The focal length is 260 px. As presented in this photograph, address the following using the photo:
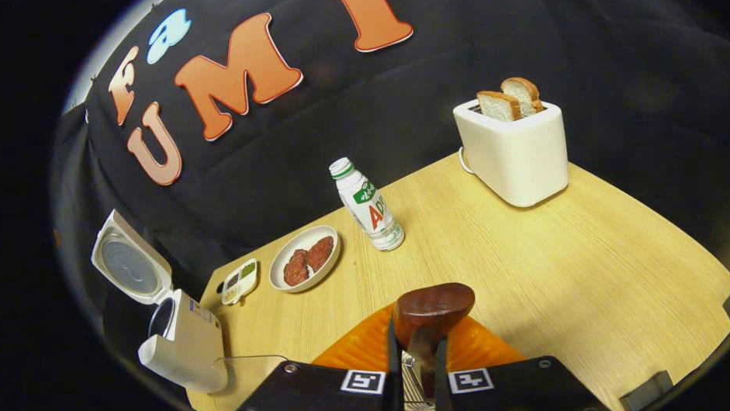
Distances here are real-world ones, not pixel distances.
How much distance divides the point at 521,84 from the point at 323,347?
527 millimetres

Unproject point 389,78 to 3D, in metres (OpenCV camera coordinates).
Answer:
(0.048, -0.358, 0.549)

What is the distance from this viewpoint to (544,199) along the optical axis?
32.8 cm

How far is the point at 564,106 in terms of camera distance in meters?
0.536

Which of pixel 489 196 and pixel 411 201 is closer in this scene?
pixel 489 196

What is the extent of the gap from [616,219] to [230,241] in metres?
1.105

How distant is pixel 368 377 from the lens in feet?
0.225

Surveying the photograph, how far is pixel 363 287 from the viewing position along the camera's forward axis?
1.295ft

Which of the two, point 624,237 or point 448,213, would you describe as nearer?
point 624,237

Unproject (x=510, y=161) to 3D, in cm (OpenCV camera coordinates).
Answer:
(19.2, -6.6, 28.8)

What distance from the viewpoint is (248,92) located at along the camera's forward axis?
557 mm

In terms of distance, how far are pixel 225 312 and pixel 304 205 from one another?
1.452 feet

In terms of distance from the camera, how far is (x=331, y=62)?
1.717 ft

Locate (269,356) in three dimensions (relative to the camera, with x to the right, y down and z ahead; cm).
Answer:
(-19.0, 30.4, 34.9)

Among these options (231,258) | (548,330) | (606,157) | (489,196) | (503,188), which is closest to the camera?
(548,330)

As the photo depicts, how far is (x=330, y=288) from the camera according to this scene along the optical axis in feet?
1.430

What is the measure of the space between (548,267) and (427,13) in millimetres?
681

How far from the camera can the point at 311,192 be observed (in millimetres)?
739

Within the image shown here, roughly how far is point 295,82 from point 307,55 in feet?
0.281

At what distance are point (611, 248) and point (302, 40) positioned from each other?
0.774m

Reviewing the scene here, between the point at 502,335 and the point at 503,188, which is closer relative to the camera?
the point at 502,335

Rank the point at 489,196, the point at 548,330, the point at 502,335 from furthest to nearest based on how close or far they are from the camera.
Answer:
the point at 489,196 > the point at 502,335 > the point at 548,330

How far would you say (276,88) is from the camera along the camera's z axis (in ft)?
1.824
